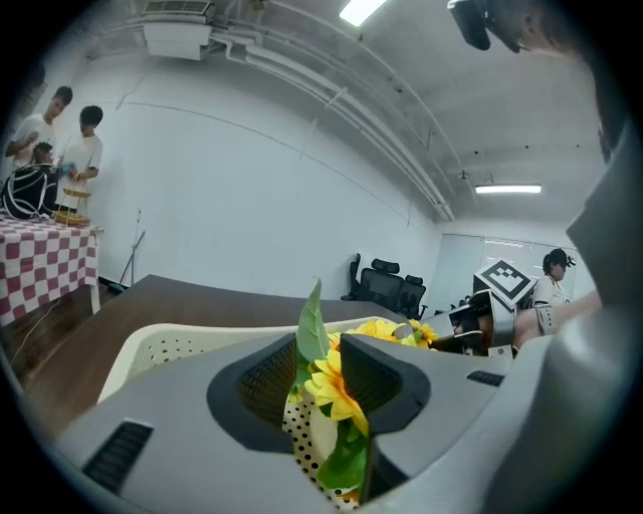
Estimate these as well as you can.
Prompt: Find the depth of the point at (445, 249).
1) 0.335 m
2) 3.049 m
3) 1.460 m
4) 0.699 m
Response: 2)

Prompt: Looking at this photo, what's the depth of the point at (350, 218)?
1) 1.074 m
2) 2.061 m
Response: 2)

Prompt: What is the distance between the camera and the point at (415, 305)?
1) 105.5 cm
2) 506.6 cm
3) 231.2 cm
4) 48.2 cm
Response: 3)

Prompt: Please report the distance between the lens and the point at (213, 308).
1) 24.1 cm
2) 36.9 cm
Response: 2)

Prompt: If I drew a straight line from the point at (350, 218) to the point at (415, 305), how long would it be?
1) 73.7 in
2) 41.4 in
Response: 1)

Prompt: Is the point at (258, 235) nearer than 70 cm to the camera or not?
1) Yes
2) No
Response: 2)

